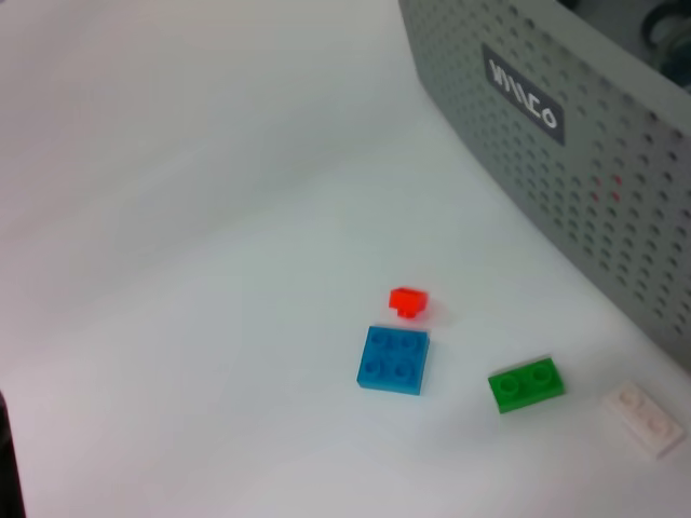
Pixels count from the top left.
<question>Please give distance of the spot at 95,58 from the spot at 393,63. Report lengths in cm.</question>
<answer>approximately 25.9 cm</answer>
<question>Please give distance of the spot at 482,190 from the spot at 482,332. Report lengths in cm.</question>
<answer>approximately 8.8 cm</answer>
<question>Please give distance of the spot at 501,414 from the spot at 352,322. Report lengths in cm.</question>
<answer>approximately 9.2 cm</answer>
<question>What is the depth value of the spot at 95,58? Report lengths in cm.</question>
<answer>approximately 54.1 cm</answer>
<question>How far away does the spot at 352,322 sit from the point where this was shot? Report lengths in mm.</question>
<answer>approximately 354 mm</answer>
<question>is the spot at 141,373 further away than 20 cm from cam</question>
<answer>yes</answer>
